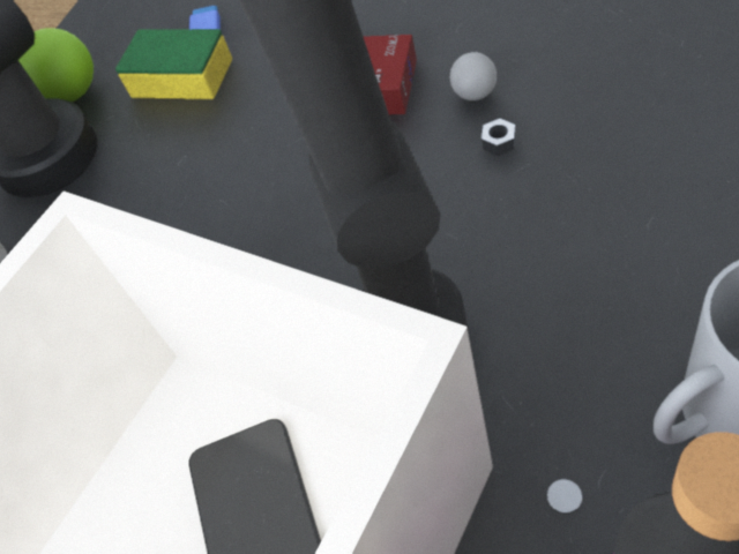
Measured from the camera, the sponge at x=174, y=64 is 29.6 in away.
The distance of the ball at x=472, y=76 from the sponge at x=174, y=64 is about 11.0 in.
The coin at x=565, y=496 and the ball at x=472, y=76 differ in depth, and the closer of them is the coin.
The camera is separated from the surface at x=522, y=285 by 22.9 in.
